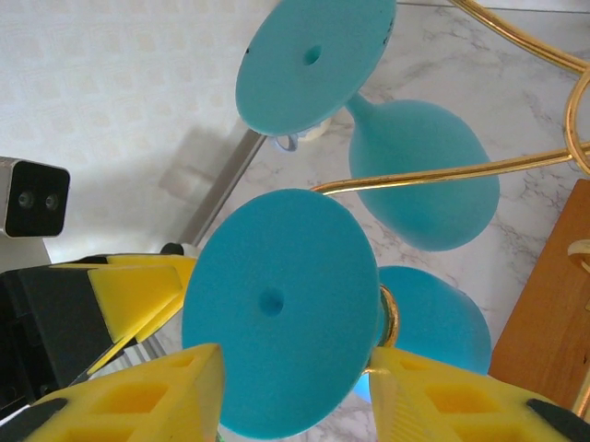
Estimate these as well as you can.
[request] Pick the nearer of the surface at [122, 384] and the surface at [398, 83].
Options: the surface at [122, 384] | the surface at [398, 83]
[reply] the surface at [122, 384]
[request] Q: distance between the surface at [398, 83] and the surface at [402, 36]?
Options: 90 millimetres | 186 millimetres
[reply] 90 millimetres
[request] How far are the surface at [122, 384] and the surface at [29, 383] from each other?
Options: 143 millimetres | 88 millimetres | 373 millimetres | 231 millimetres
[reply] 143 millimetres
